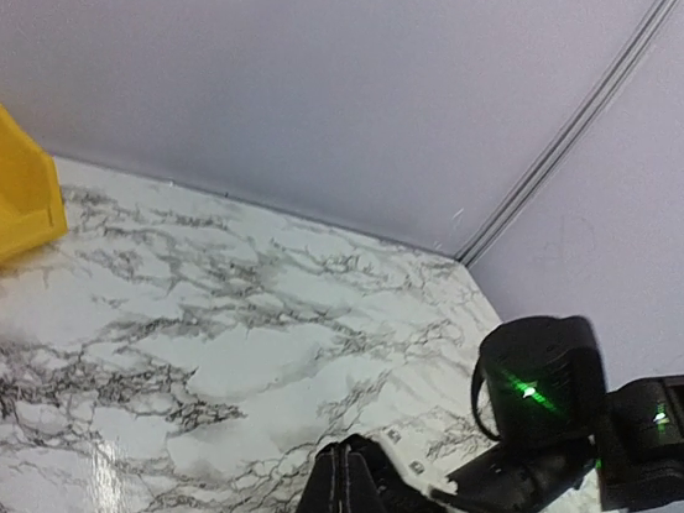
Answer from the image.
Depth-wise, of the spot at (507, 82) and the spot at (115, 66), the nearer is the spot at (115, 66).
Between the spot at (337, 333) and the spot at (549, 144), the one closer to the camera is the spot at (337, 333).
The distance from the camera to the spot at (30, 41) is 0.34 m.
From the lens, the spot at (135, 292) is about 0.35 m away.
